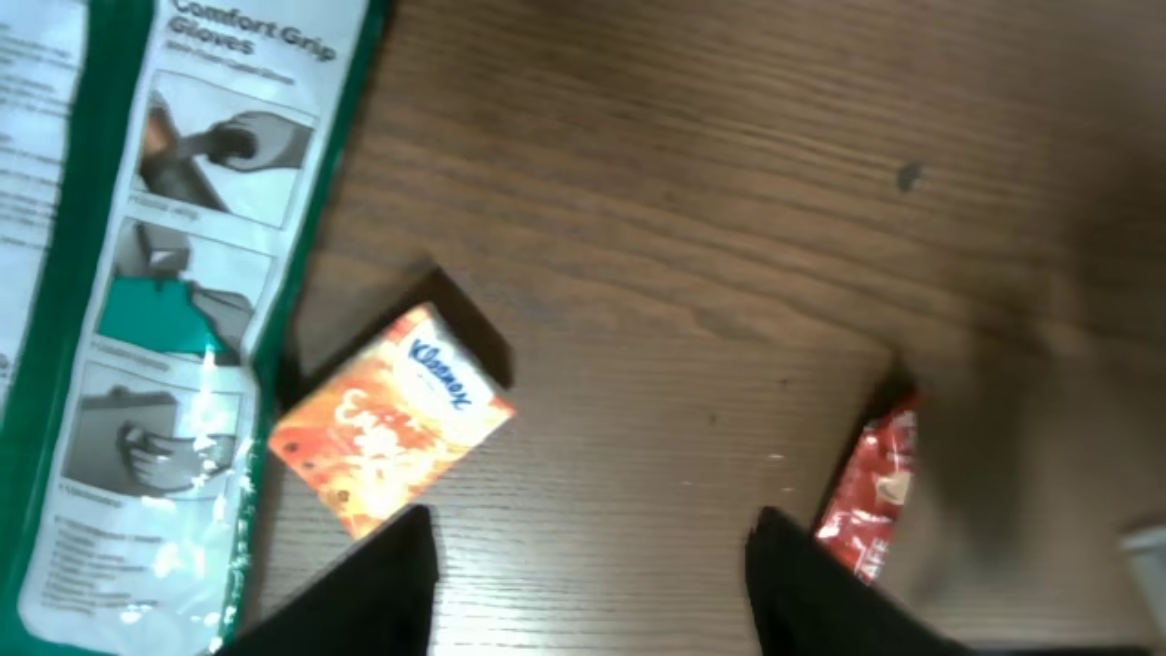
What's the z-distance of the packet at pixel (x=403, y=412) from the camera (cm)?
20.4 cm
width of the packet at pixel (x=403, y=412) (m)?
0.070 m
